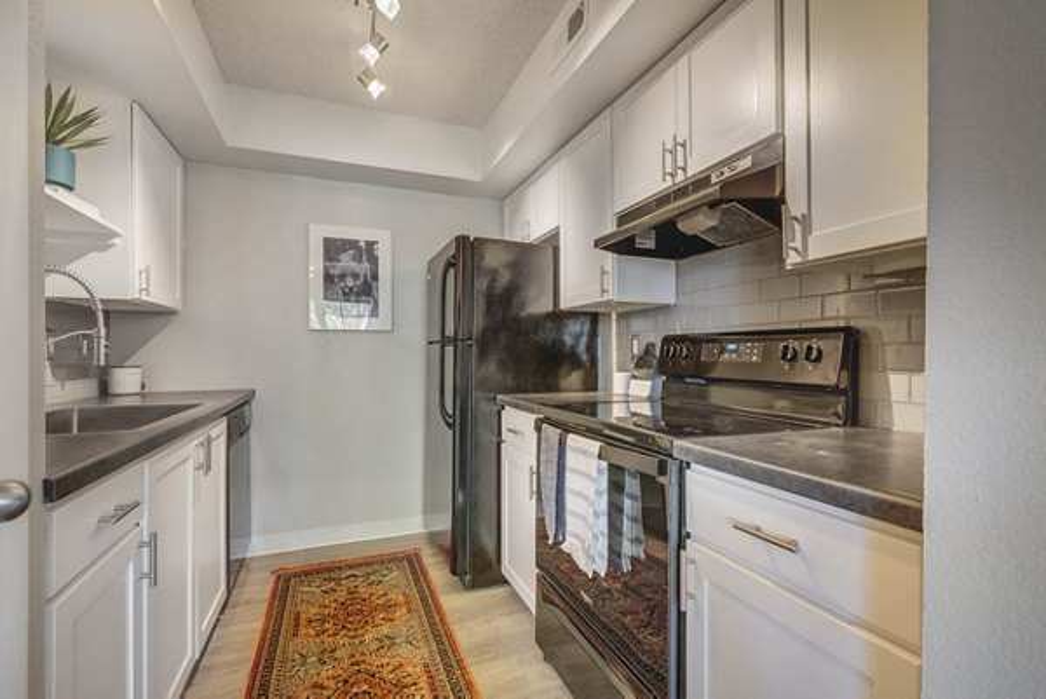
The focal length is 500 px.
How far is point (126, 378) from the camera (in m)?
2.469
